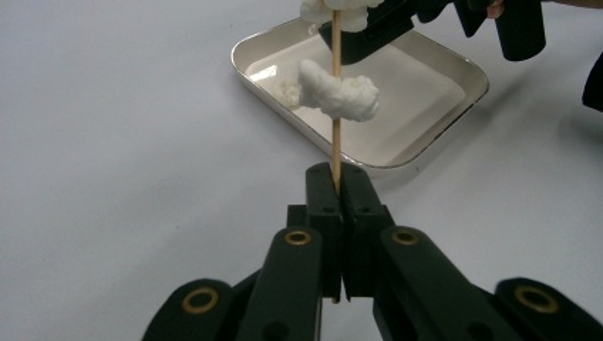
deeper object, the spot at (522, 273) vs the spot at (108, 33) ... spot at (108, 33)
the spot at (568, 23) range from camera (centimeters) ... 33.5
the spot at (236, 247) ↔ the spot at (245, 216) distance (centimeters) ... 1.8
range the spot at (568, 23) to the spot at (522, 273) (centimeters) ... 32.9
shallower of the spot at (532, 174) and the spot at (104, 243) ... spot at (104, 243)
